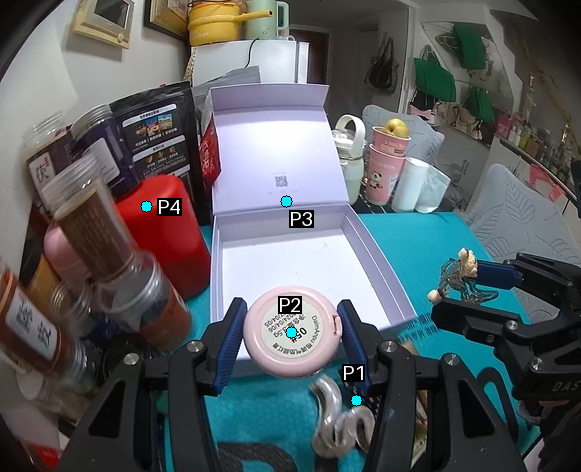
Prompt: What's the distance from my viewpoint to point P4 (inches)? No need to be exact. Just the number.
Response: 8

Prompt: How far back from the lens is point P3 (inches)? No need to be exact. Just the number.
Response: 14

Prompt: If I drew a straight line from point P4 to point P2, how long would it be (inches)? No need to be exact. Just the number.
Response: 8

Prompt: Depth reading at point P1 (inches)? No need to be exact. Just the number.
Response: 7

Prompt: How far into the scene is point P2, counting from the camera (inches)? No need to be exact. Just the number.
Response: 4

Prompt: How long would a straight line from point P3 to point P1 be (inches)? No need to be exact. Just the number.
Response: 11

